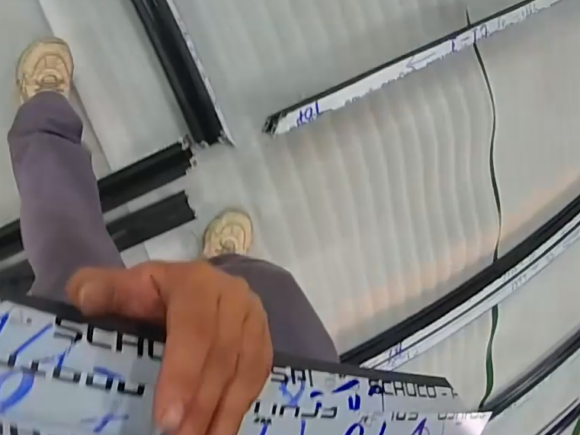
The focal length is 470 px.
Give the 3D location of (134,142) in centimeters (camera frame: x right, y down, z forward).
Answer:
(-34.9, -17.2, 100.8)

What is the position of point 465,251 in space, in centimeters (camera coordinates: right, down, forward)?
(60.8, 11.6, 151.0)

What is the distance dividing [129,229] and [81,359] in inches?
34.47

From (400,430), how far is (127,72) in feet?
2.886

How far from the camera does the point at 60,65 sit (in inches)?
32.00

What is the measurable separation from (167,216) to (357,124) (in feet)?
1.729

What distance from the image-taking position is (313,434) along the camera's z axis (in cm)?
30.3

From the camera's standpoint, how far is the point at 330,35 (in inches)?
43.21

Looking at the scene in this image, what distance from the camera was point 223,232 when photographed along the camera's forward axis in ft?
3.705

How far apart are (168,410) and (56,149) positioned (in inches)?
27.70

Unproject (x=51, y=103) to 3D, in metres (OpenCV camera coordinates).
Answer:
(-0.461, -0.230, 0.816)

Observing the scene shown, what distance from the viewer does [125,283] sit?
0.836 feet

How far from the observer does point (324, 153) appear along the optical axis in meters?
1.178

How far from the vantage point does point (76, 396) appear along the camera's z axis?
0.205m

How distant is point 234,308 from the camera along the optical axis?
0.260 m

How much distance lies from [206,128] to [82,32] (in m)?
0.348

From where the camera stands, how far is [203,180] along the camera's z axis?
109.2cm
